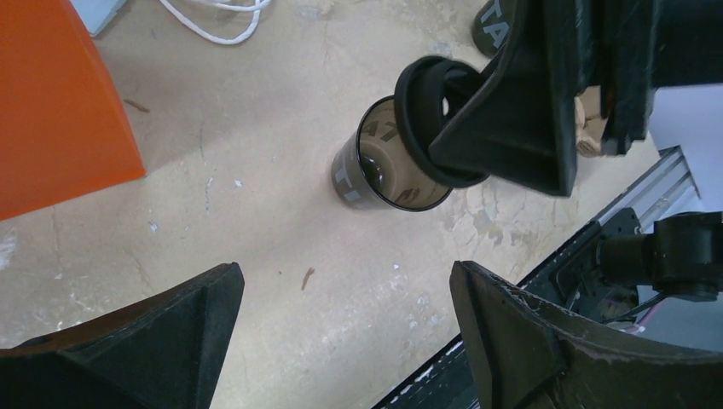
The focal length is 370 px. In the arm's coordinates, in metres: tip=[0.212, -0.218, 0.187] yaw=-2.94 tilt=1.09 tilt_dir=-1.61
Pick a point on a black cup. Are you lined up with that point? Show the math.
Black cup: pixel (375, 149)
Where the gripper would land if lowered straight down: (266, 276)
Error right in the picture ≈ 0.092 m
Error up in the picture ≈ 0.120 m
Picture right, in the arm's axes = (cos(yaw), sin(yaw)) = (cos(-2.94), sin(-2.94)) = (-0.980, -0.200)
Picture up, in the arm's axes = (-sin(yaw), cos(yaw)) = (0.200, -0.980)
Move = error right · picture right + error up · picture up = 0.092 · (-0.980, -0.200) + 0.120 · (0.200, -0.980) = (-0.066, -0.136) m
Goal = tip + move = (0.212, -0.218) + (-0.066, -0.136) = (0.146, -0.354) m
Distance to move = √((-0.066)² + (-0.136)²) = 0.151 m
Lined up (within 0.02 m)? 0.151 ≥ 0.02, so no
